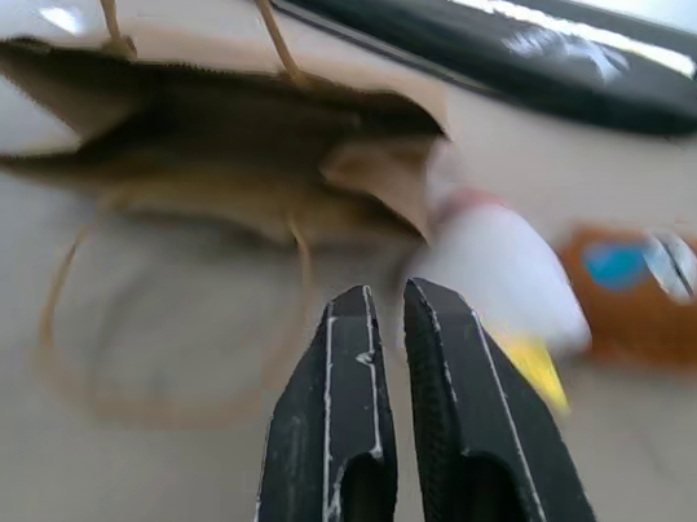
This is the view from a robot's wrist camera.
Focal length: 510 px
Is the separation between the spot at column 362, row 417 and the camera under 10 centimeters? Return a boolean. true
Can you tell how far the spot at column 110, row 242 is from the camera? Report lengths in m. 0.234 meters or so.
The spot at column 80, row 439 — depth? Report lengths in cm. The spot at column 80, row 439 sits about 16.2 centimeters away.
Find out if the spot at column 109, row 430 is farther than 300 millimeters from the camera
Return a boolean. false
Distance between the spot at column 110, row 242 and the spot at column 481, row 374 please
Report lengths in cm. Around 21.1 centimeters, point to point.
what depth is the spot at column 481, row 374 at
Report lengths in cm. Roughly 6.9 centimeters from the viewpoint.
